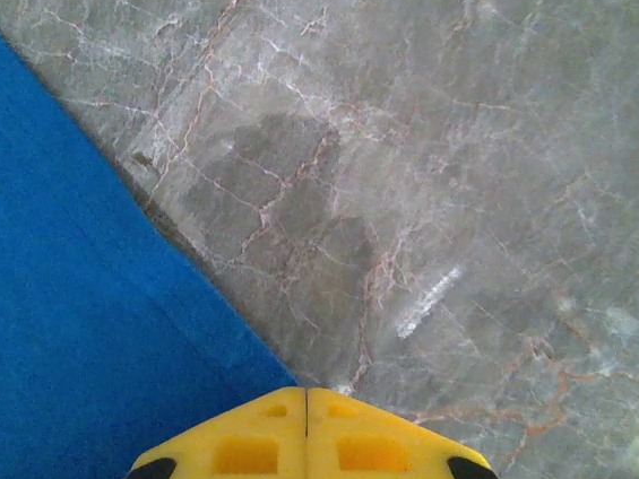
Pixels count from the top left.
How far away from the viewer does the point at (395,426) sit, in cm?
7.3 centimeters

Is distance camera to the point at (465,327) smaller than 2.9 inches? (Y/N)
N

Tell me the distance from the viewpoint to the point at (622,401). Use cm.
15.5 centimeters

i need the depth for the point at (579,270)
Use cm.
14.5 centimeters

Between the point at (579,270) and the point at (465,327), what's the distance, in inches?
1.6 inches

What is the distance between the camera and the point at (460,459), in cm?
6.4 centimeters

